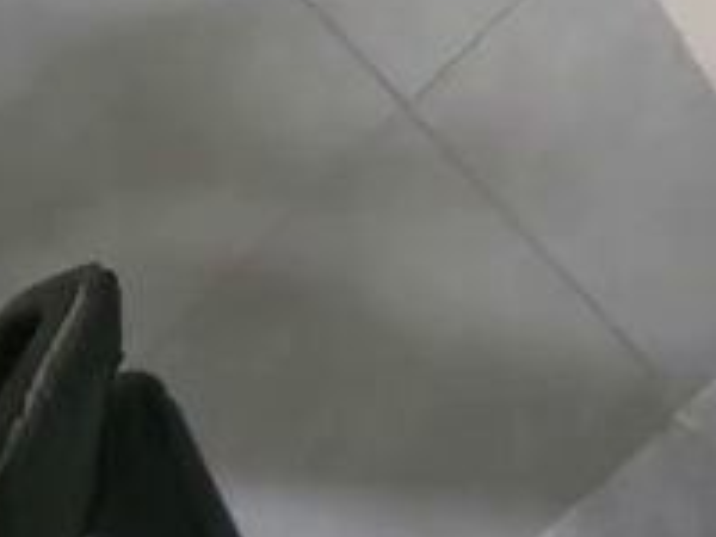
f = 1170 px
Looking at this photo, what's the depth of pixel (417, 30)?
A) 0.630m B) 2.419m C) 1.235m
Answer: A
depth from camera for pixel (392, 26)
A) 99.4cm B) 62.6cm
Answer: B
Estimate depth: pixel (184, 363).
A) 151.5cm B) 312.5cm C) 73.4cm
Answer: C
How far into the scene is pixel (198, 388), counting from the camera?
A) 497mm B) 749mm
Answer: B
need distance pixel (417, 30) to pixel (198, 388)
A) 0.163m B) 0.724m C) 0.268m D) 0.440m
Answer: C
